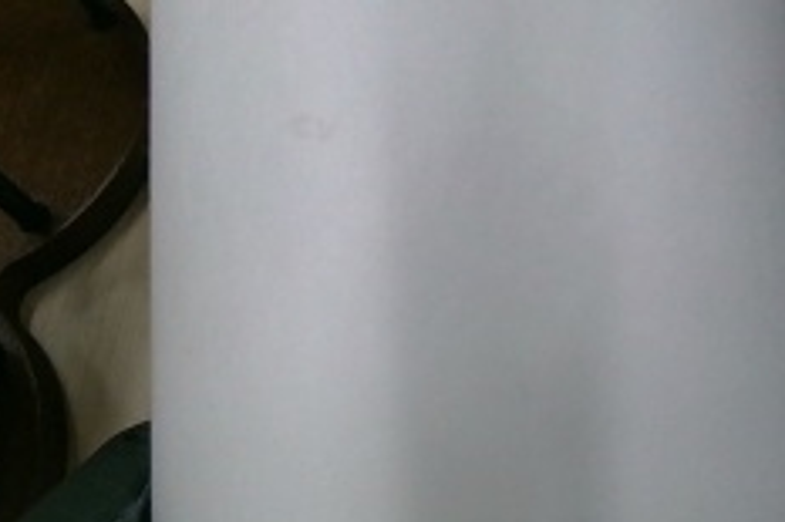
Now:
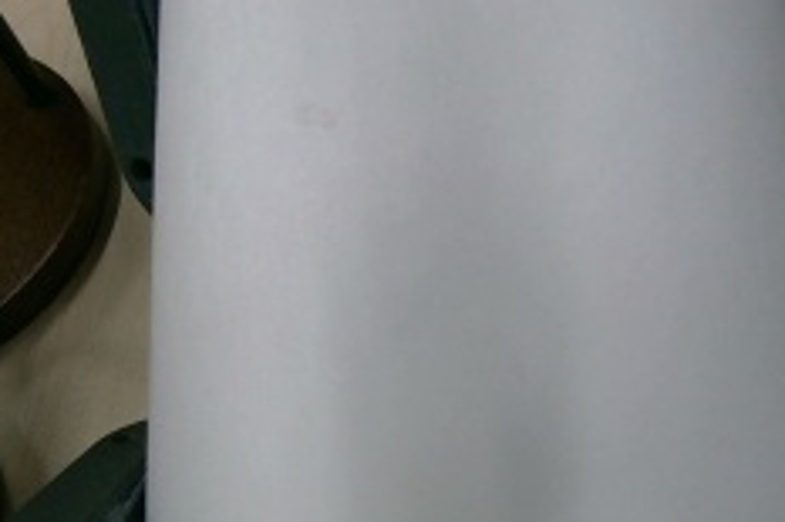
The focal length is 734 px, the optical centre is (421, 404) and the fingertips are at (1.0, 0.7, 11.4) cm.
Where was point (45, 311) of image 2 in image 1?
[106, 234]
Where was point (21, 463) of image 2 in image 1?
[83, 382]
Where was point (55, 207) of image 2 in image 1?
[117, 130]
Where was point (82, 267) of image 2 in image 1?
[142, 193]
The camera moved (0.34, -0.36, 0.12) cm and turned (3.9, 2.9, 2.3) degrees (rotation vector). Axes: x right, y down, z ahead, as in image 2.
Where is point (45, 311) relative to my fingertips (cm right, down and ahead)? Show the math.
In image 1: (106, 234)
Lens distortion: small
With the camera's turn undone = (106, 234) rotated by (-3.9, -2.9, -2.3) degrees = (60, 296)
Parallax in x = 60 − 45 = 15 px
Pixels from centre = 60 − 421 = -361 px
Depth = (focal length × move right − pixels from centre × move ahead) / parallax = (734 × 0.34 − (-361) × 0.12) / 15 = (249.56 − (-43.32)) / 15 = 292.88 / 15 = 19.5 cm
Right of the camera = (x − centre x) × depth / focal length = (45 − 421) × 19.5 / 734 = -10.0 cm
Down from the camera = (y − centre y) × depth / focal length = (311 − 404) × 19.5 / 734 = -2.5 cm
Offset = (right, down, depth) − fingertips = (-10.0, -2.5, 19.5) − (1.0, 0.7, 11.4) = (-11.0, -3.2, 8.1) cm
Between the fingers? no
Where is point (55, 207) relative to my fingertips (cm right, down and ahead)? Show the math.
In image 1: (117, 130)
Lens distortion: small
With the camera's turn undone = (117, 130) rotated by (-3.9, -2.9, -2.3) degrees = (70, 193)
Parallax in x = 70 − 55 = 15 px
Pixels from centre = 70 − 421 = -351 px
Depth = (focal length × move right − pixels from centre × move ahead) / parallax = (734 × 0.34 − (-351) × 0.12) / 15 = (249.56 − (-42.12)) / 15 = 291.68 / 15 = 19.4 cm
Right of the camera = (x − centre x) × depth / focal length = (55 − 421) × 19.4 / 734 = -9.7 cm
Down from the camera = (y − centre y) × depth / focal length = (207 − 404) × 19.4 / 734 = -5.2 cm
Offset = (right, down, depth) − fingertips = (-9.7, -5.2, 19.4) − (1.0, 0.7, 11.4) = (-10.7, -5.9, 8.0) cm
Between the fingers? no
